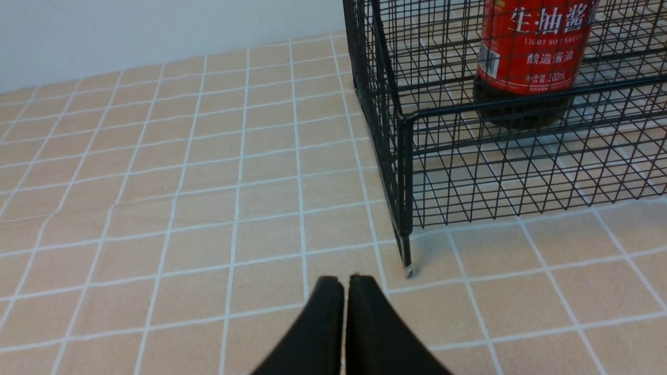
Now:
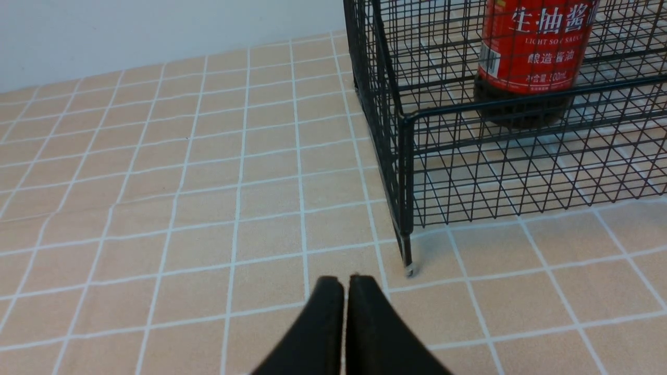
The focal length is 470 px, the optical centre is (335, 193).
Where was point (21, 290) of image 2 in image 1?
[20, 291]
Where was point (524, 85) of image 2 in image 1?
[523, 86]
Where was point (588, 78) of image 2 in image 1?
[588, 78]
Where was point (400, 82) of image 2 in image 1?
[399, 82]
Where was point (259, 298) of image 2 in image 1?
[258, 299]
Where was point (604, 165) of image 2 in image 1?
[604, 166]
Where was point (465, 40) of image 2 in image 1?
[464, 41]
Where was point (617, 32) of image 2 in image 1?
[617, 31]
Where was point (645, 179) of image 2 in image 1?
[645, 179]
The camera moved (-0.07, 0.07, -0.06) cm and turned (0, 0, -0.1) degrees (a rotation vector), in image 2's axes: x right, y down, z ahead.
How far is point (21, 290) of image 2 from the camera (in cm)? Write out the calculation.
In image 1: (20, 291)
Lens distortion: small
Corrected for the turn = (20, 291) rotated by (0, 0, 0.1) degrees = (20, 290)
Shift in x = 20 - 21 = -1 px, too small to triangulate
Depth by eye ≈ 31.6 cm
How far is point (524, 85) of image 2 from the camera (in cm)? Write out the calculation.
In image 1: (523, 86)
Lens distortion: small
Corrected for the turn = (523, 86) rotated by (0, 0, 0.1) degrees = (523, 86)
Shift in x = 523 - 524 = -1 px, too small to triangulate
Depth by eye ≈ 31.9 cm
